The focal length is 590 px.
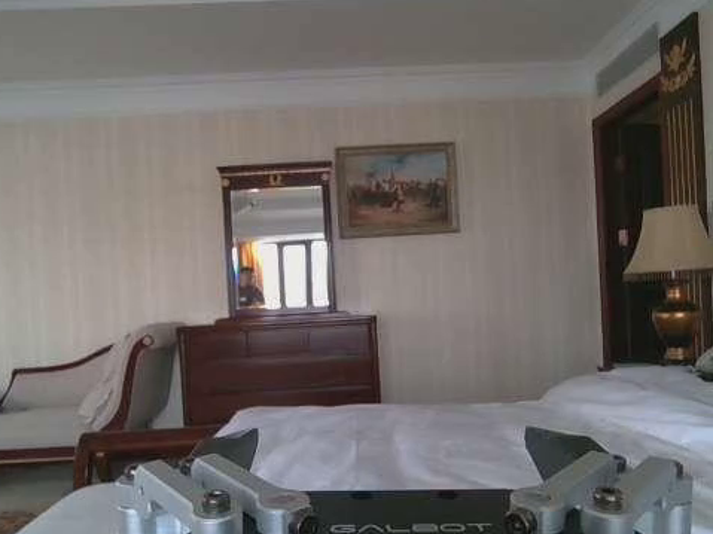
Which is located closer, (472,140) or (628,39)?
(628,39)

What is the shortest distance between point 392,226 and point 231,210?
41.47 inches

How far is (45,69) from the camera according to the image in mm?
3614

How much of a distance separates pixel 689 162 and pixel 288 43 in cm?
225.6

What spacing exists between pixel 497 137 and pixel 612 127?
28.33 inches

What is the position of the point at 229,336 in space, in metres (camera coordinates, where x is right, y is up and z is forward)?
(-0.732, -0.407, 3.377)

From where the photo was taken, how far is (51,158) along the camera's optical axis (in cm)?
386.0

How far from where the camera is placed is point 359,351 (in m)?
3.40

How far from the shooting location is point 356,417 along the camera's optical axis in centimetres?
168.3

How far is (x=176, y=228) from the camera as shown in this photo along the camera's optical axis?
3869mm

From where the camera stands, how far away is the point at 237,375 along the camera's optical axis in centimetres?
336.3

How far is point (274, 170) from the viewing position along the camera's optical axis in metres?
3.81

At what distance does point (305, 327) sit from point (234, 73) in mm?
1728

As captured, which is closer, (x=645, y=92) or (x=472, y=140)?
(x=645, y=92)

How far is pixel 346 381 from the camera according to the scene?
338.3 cm

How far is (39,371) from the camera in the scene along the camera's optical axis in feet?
12.13

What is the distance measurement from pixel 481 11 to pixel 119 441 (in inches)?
109.40

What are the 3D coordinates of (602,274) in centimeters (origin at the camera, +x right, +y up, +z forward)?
(162.5, -5.2, 386.9)

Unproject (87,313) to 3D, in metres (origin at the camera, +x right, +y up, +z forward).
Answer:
(-1.760, -0.304, 3.815)

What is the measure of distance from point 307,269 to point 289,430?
2322mm

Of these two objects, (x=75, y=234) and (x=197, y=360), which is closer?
(x=197, y=360)
